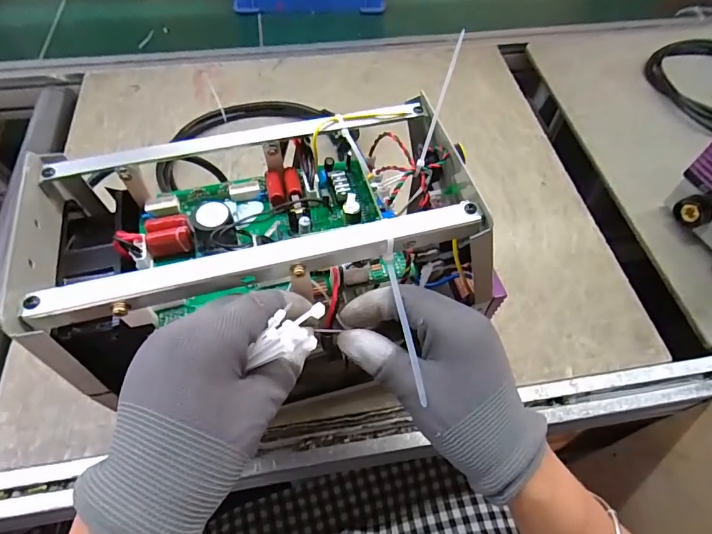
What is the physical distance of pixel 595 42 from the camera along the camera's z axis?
29.62 inches

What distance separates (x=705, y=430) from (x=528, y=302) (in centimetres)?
23.1

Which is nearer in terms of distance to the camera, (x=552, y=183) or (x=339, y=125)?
(x=339, y=125)

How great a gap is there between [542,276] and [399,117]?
0.31 metres

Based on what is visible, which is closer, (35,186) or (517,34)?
(35,186)

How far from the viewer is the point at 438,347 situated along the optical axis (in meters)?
0.25

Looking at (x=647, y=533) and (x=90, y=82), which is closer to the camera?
(x=647, y=533)

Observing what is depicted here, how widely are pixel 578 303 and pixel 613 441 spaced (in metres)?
0.29

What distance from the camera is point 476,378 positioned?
0.24 metres

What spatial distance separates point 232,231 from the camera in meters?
0.29

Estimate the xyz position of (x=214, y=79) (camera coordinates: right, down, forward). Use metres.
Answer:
(-0.227, -0.302, 0.707)

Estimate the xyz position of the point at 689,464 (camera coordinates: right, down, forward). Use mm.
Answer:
(383, 227, 489)

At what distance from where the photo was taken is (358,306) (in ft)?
0.89

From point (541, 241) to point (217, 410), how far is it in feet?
1.52

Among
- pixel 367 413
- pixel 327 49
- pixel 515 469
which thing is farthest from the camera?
pixel 327 49

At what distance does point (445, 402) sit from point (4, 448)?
42.3 cm

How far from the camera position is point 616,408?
1.431ft

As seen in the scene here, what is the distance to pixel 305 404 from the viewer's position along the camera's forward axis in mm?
435

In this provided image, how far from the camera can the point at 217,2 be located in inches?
33.38

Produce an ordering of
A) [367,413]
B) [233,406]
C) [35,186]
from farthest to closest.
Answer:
[367,413] > [35,186] > [233,406]

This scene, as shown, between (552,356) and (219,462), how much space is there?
38.3 cm

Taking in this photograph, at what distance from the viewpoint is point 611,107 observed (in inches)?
27.36

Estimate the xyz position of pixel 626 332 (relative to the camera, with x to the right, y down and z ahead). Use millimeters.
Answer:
(302, 73, 479)
